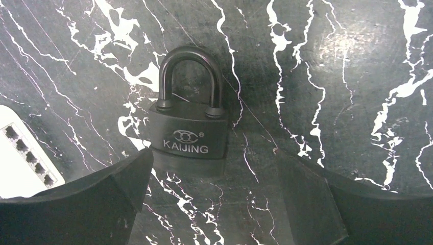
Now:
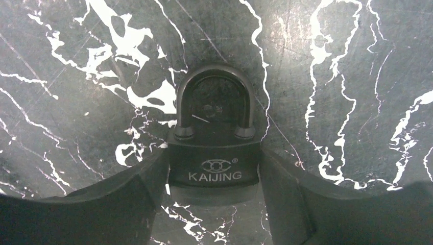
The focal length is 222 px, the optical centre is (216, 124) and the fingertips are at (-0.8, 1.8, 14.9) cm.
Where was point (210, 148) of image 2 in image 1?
[179, 119]
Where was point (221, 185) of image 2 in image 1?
[190, 156]
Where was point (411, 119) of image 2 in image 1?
[390, 113]
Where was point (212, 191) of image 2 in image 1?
[182, 161]
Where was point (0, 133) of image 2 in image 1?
[40, 100]
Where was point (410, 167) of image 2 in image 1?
[401, 169]
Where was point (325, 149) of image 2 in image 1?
[301, 138]
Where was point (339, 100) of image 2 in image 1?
[307, 87]
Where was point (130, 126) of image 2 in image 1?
[127, 101]
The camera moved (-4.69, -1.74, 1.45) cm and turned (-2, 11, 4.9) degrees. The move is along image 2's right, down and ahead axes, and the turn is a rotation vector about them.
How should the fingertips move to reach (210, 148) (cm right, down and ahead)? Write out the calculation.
Match in image 1: (179, 119)
Lens distortion: small
Corrected for the turn = (179, 119) rotated by (2, -11, -4.9) degrees = (132, 116)
Shift in x = 132 - 210 = -78 px
Pixels from centre = 132 - 216 = -84 px
Depth = (focal length * move right - pixels from centre * move ahead) / shift = (222 * (-4.69) - (-84) * 1.45) / (-78) = (-1041.18 - (-121.8)) / (-78) = -919.38 / (-78) = 11.8 cm
Right of the camera = (x - centre x) * depth / focal length = (210 - 216) * 11.8 / 222 = -0.3 cm
Down from the camera = (y - centre y) * depth / focal length = (148 - 124) * 11.8 / 222 = 1.3 cm
From the fingertips = (right, down, depth) - fingertips = (-0.3, 1.3, 11.8) - (-0.8, 1.8, 14.9) = (0.5, -0.5, -3.1) cm
Between the fingers? no
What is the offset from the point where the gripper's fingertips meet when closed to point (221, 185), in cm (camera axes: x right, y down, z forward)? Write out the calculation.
Match in image 1: (190, 156)
Lens distortion: small
Corrected for the turn = (190, 156) rotated by (2, -11, -4.9) degrees = (148, 153)
Shift in x = 148 - 221 = -73 px
Pixels from centre = 148 - 216 = -68 px
Depth = (focal length * move right - pixels from centre * move ahead) / shift = (222 * (-4.69) - (-68) * 1.45) / (-73) = (-1041.18 - (-98.6)) / (-73) = -942.58 / (-73) = 12.9 cm
Right of the camera = (x - centre x) * depth / focal length = (221 - 216) * 12.9 / 222 = 0.3 cm
Down from the camera = (y - centre y) * depth / focal length = (185 - 124) * 12.9 / 222 = 3.5 cm
From the fingertips = (right, down, depth) - fingertips = (0.3, 3.5, 12.9) - (-0.8, 1.8, 14.9) = (1.1, 1.7, -2.0) cm
Between the fingers? maybe
